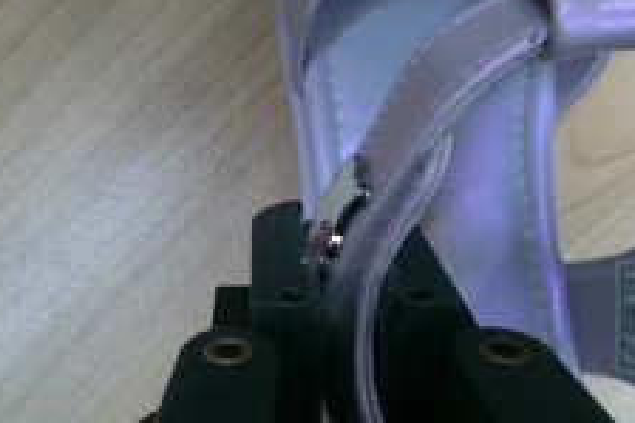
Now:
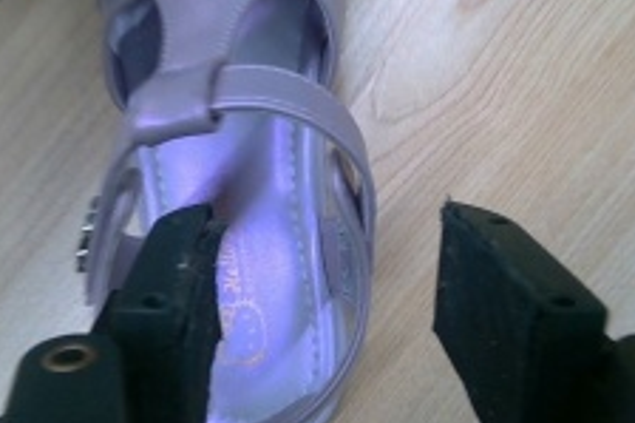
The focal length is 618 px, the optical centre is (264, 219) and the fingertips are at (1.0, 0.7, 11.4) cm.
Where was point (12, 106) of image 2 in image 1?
[126, 83]
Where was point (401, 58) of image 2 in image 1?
[609, 90]
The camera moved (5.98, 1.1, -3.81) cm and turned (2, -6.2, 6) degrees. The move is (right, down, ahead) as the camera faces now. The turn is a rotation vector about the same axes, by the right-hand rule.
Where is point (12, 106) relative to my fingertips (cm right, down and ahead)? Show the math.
Same point in image 1: (126, 83)
Lens distortion: small
Corrected for the turn = (126, 83) rotated by (-2, 6.2, -6) degrees = (183, 119)
Parallax in x = 183 − 12 = 171 px
Pixels from centre = 183 − 264 = -81 px
Depth = (focal length × move right − pixels from centre × move ahead) ÷ parallax = (618 × 5.98 − (-81) × (-3.81)) ÷ 171 = (3695.64 − 308.61) ÷ 171 = 3387.03 ÷ 171 = 19.8 cm
Right of the camera = (x − centre x) × depth ÷ focal length = (12 − 264) × 19.8 ÷ 618 = -8.1 cm
Down from the camera = (y − centre y) × depth ÷ focal length = (106 − 219) × 19.8 ÷ 618 = -3.6 cm
From the fingertips = (right, down, depth) − fingertips = (-8.1, -3.6, 19.8) − (1.0, 0.7, 11.4) = (-9.1, -4.3, 8.4) cm
If I closed now, would that point be between the fingertips? no
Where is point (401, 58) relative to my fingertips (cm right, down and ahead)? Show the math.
Same point in image 1: (609, 90)
Lens distortion: small
Corrected for the turn = (609, 90) rotated by (-2, 6.2, -6) degrees = (684, 63)
Parallax in x = 684 − 401 = 283 px
Pixels from centre = 684 − 264 = 420 px
Depth = (focal length × move right − pixels from centre × move ahead) ÷ parallax = (618 × 5.98 − 420 × (-3.81)) ÷ 283 = (3695.64 − (-1600.2)) ÷ 283 = 5295.84 ÷ 283 = 18.7 cm
Right of the camera = (x − centre x) × depth ÷ focal length = (401 − 264) × 18.7 ÷ 618 = 4.1 cm
Down from the camera = (y − centre y) × depth ÷ focal length = (58 − 219) × 18.7 ÷ 618 = -4.9 cm
From the fingertips = (right, down, depth) − fingertips = (4.1, -4.9, 18.7) − (1.0, 0.7, 11.4) = (3.1, -5.6, 7.3) cm
If I closed now, would that point be between the fingertips? no
